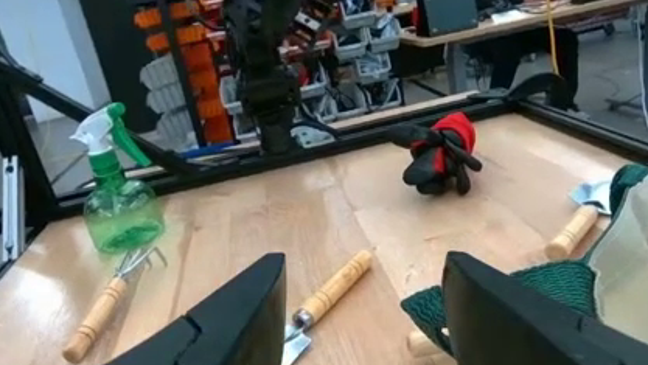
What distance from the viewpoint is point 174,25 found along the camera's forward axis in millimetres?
2708

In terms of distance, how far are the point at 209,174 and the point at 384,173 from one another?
10.51 inches

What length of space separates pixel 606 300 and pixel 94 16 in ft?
16.197

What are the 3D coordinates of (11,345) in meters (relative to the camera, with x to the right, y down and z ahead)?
(-0.282, 0.147, 0.443)

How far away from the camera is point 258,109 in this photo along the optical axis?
0.729 m

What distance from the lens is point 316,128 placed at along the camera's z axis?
0.799 meters

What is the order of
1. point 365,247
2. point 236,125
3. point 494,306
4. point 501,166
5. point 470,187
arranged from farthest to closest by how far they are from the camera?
point 236,125, point 501,166, point 470,187, point 365,247, point 494,306

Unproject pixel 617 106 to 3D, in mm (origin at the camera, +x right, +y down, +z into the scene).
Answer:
(1807, -469, 3108)

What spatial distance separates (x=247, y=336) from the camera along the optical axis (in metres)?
0.071

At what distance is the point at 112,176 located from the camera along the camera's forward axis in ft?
1.918

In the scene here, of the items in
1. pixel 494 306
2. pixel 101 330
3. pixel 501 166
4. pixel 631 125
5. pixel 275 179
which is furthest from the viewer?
pixel 631 125

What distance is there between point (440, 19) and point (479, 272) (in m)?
2.393

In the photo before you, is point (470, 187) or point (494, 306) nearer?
point (494, 306)

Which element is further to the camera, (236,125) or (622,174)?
(236,125)

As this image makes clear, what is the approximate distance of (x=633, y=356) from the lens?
6.3 centimetres

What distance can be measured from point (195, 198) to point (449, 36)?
6.175ft

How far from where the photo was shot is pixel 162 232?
0.614m

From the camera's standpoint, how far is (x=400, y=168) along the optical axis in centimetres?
66.1

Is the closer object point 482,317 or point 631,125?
point 482,317

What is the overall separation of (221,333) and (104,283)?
0.512 metres

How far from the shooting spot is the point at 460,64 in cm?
273.0

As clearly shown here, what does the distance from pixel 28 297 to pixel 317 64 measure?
200.8 cm

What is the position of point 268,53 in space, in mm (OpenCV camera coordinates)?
(-76, -173, 674)
